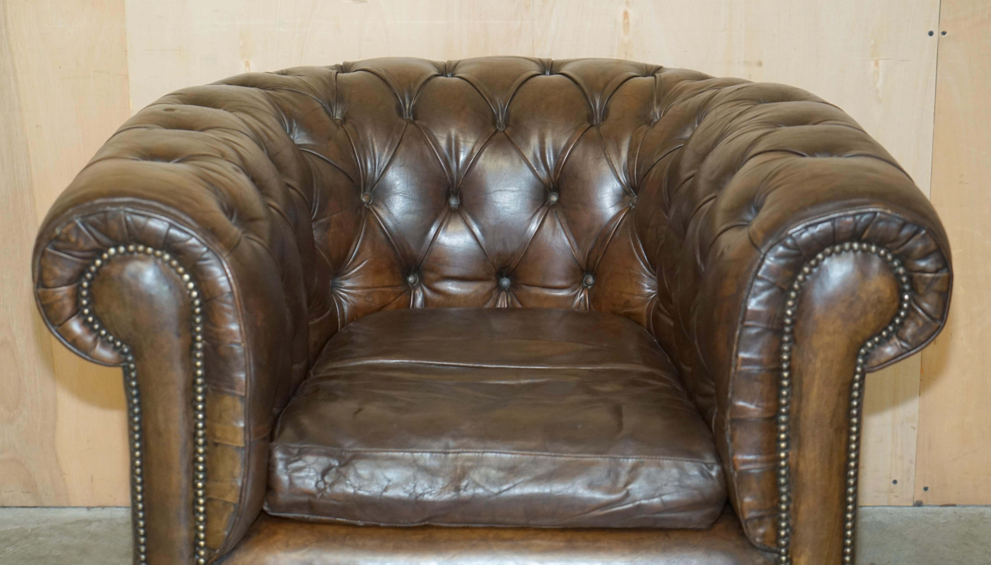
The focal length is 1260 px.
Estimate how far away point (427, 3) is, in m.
2.190
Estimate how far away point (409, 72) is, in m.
2.027
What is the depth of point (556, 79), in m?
2.019
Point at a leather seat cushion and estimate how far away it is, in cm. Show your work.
Pixel: (496, 426)
Edges: (281, 423), (710, 434)
Size in the image = sqrt((710 - 281)^2 + (434 - 423)^2) = 429 px
Actual size: about 50.0 cm
Distance from the camera = focal length * actual size / size in the image = 1260 * 50.0 / 429 = 146.9 cm
